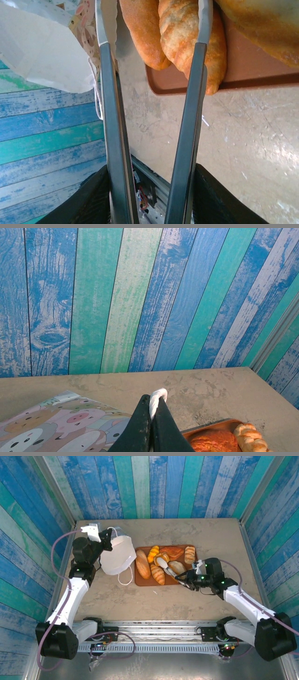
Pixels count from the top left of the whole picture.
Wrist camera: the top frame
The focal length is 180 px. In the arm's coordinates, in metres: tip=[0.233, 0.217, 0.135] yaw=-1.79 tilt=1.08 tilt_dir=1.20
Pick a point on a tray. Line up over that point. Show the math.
Tray: pixel (243, 70)
Spot straight below the gripper: (289, 122)
Offset right in the image ≈ -0.047 m
Offset up in the image ≈ 0.039 m
Image right, in the arm's axes = (cos(yaw), sin(yaw)) = (cos(-1.79), sin(-1.79)) = (-0.217, -0.976)
Image up, in the arm's axes = (-sin(yaw), cos(yaw)) = (0.976, -0.217)
Move = offset right * image right + offset up * image up = -0.047 * (-0.217, -0.976) + 0.039 * (0.976, -0.217) = (0.048, 0.037) m
Goal = tip + move = (0.233, 0.217) + (0.048, 0.037) = (0.281, 0.254) m
Length of the move = sqrt(0.048^2 + 0.037^2) = 0.061 m
Already lined up (within 0.02 m)? 0.061 >= 0.02, so no
